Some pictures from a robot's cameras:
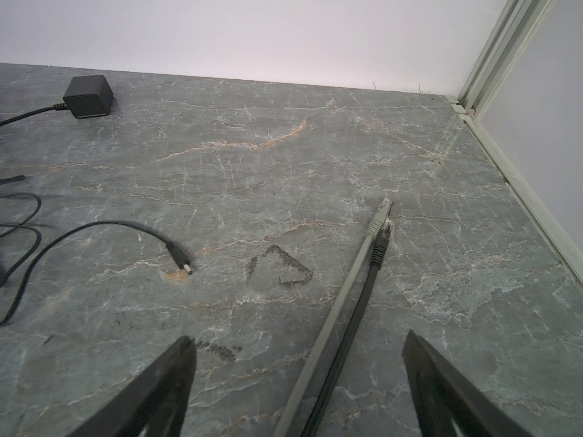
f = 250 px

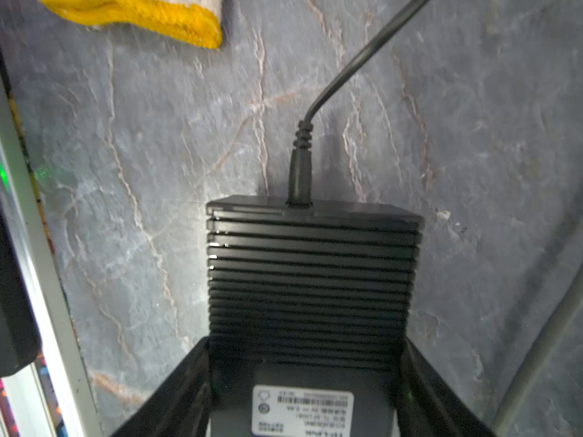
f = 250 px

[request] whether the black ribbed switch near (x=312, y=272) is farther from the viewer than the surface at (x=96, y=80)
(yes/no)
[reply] No
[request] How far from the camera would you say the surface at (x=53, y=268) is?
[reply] 0.133 meters
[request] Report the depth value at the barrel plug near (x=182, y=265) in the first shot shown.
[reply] 0.185 meters
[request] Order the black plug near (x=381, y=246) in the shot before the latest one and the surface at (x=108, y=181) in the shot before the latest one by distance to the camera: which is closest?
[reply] The black plug near (x=381, y=246) in the shot before the latest one
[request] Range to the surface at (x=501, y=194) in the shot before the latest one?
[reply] 0.242 meters
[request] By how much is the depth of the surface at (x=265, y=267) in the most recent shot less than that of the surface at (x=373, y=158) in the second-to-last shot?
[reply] 0.193 meters
